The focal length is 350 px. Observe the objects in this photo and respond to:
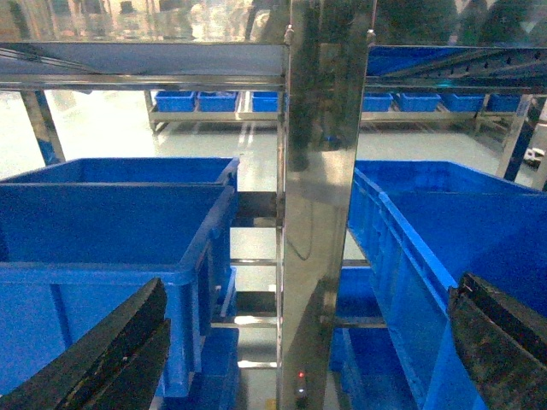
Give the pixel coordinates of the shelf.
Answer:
(320, 213)

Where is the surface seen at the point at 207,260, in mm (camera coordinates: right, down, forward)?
(-93, 62, 439)

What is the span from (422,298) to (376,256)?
23.9cm

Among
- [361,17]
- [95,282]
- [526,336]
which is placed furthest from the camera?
[95,282]

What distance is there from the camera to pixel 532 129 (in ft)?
2.956

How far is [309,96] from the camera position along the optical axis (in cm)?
16.7

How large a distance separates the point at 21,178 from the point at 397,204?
2.680ft

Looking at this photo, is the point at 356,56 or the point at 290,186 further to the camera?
the point at 290,186

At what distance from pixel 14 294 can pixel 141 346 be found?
0.348 m

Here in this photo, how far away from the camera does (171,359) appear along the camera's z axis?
0.378 metres

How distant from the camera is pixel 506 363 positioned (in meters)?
0.079

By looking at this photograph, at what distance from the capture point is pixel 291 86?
165mm

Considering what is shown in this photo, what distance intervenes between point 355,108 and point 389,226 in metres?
0.376

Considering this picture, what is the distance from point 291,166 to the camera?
188 millimetres

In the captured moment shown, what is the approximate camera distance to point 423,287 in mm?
396

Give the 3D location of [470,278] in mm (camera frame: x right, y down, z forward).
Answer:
(53, 18, 95)

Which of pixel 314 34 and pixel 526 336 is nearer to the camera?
pixel 526 336

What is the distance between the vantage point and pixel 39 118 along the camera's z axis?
897 mm
